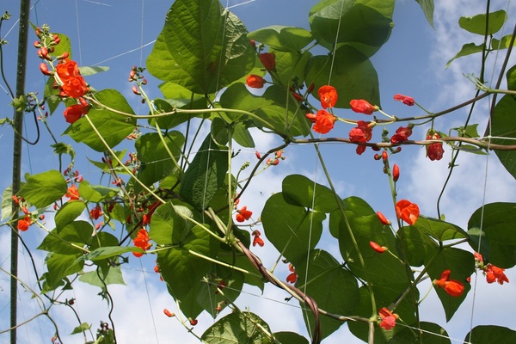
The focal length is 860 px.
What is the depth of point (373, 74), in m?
0.958
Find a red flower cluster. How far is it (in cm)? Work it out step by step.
Pixel: (324, 115)
Endpoints: (320, 132), (329, 86)
Size in the image = √((329 − 320)² + (132 − 86)²) = 47 px
Actual size ≈ 4.9 cm
Distance from the camera = focal length × actual size / size in the image = 860 × 4.9 / 47 = 89.7 cm
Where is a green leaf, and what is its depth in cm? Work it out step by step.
Pixel: (187, 268)
Endpoints: (181, 310), (195, 226)
Size in the image = √((195 − 181)² + (310 − 226)²) = 85 px
Actual size ≈ 10.3 cm
Distance from the camera = focal length × actual size / size in the image = 860 × 10.3 / 85 = 104.2 cm
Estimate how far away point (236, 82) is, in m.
1.042
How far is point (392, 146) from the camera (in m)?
0.877
